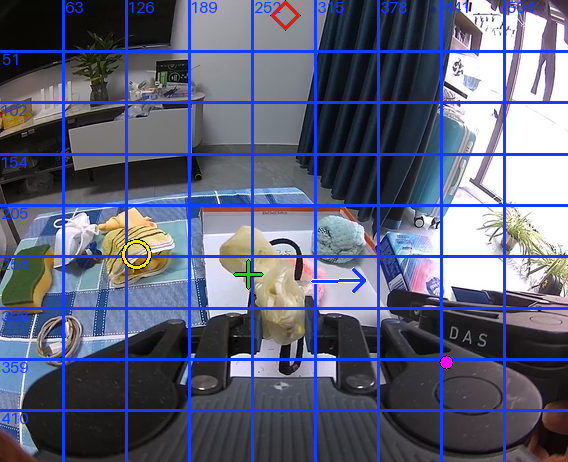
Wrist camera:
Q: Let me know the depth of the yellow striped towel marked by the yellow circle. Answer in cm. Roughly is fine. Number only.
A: 26
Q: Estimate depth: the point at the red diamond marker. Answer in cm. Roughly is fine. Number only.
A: 112
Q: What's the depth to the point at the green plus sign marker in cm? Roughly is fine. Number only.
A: 14
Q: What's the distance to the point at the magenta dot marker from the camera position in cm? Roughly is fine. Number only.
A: 6
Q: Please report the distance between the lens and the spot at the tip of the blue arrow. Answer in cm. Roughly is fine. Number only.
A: 35
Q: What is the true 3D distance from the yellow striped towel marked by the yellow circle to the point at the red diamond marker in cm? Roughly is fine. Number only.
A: 159
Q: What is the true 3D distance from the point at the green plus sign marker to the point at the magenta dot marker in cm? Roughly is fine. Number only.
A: 11
